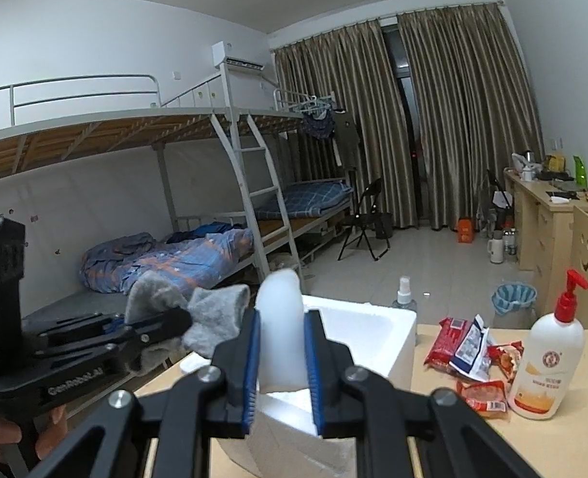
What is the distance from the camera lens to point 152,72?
7.650 feet

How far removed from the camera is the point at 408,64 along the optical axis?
9.700 ft

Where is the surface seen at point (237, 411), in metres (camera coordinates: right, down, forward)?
(-0.015, 0.045, 0.068)

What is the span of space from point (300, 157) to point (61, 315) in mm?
3528

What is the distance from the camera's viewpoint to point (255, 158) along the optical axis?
11.483 ft

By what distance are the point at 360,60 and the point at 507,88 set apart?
6.129ft

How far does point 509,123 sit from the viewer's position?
253.3cm

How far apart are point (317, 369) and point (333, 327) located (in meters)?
0.262

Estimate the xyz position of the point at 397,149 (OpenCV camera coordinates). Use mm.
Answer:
(1280, -1097, 3388)

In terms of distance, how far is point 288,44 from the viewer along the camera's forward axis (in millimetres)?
3644

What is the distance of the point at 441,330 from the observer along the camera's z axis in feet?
1.408

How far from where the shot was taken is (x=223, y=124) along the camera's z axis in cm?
204.3

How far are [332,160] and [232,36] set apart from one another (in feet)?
7.165

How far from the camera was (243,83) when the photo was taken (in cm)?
339.1

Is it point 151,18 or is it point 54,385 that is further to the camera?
point 151,18

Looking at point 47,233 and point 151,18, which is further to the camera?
point 151,18

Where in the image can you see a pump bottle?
(547, 371)

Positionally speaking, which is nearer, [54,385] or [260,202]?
[54,385]
